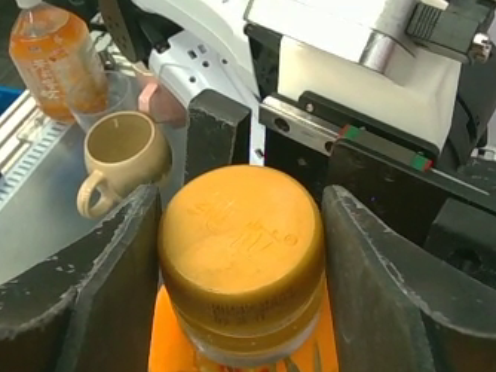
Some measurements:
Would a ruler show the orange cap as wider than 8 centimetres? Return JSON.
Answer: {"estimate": false}
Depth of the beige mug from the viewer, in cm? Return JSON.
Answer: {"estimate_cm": 70.4}
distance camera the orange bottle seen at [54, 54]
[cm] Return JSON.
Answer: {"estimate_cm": 75.0}
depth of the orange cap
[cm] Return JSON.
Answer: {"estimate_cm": 12.7}
